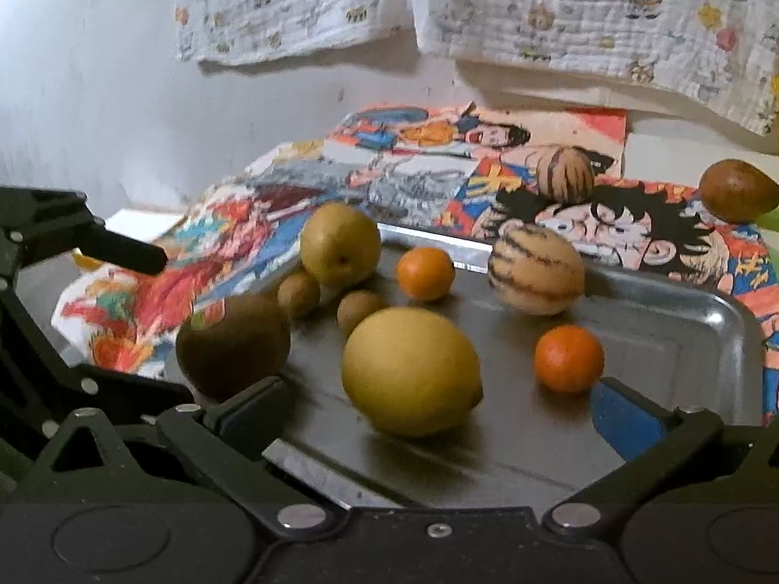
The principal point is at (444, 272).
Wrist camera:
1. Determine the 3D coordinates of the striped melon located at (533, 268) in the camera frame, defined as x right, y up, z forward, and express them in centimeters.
(4.9, 0.0, 24.2)
